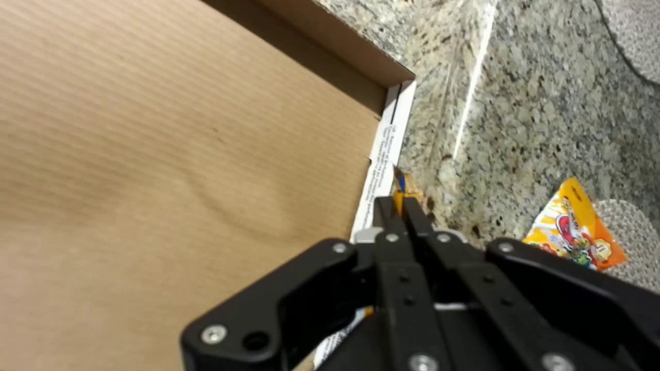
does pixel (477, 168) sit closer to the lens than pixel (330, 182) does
Yes
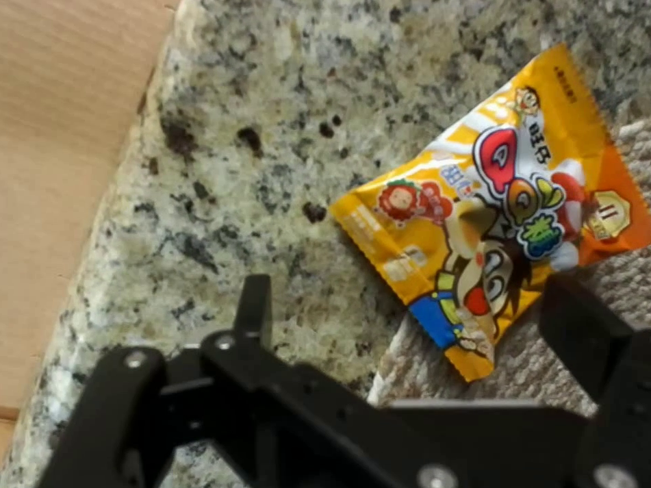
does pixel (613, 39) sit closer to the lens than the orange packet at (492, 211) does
No
